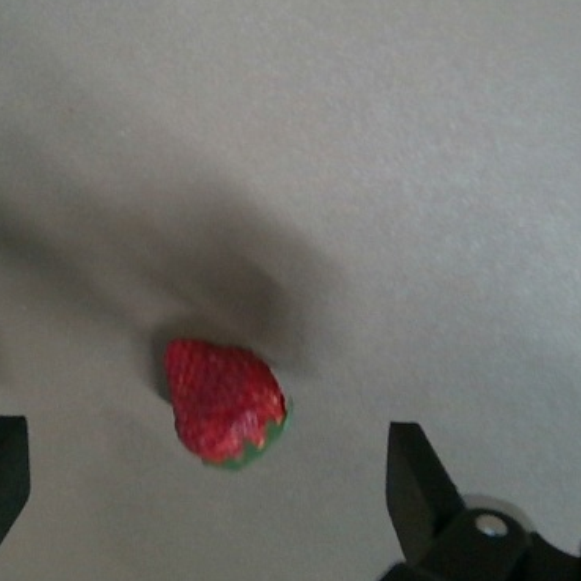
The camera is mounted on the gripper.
**Question:** hand lined up w/ the strawberry to within 0.028 metres?
[A] No
[B] Yes
**Answer:** [B] Yes

